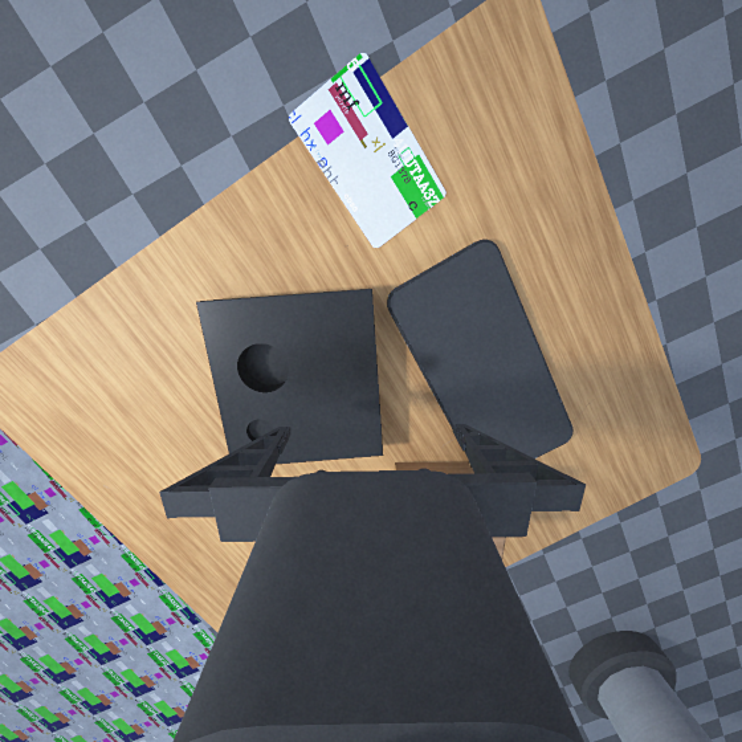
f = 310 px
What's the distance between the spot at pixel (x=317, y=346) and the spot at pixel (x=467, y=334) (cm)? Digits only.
9.7

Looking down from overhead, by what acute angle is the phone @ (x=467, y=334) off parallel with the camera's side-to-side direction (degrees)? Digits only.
61

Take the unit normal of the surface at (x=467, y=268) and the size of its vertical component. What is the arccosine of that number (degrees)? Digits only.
0

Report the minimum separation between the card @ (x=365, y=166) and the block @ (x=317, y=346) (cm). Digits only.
2.5

